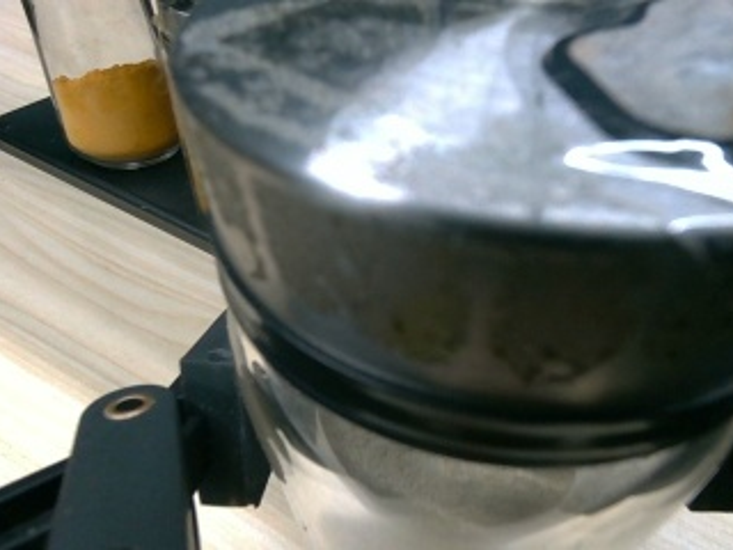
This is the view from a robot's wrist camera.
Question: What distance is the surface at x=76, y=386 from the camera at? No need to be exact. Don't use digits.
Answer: Twenty-one centimetres.

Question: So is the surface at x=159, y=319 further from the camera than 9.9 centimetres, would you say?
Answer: Yes.

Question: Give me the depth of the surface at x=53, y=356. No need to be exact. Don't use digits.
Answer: Twenty-two centimetres.

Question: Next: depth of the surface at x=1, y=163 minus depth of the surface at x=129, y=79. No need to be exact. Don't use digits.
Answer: Five centimetres.

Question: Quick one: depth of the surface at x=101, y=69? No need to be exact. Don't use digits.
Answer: Twenty-six centimetres.

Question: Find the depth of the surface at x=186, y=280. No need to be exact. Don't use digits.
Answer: Twenty-six centimetres.

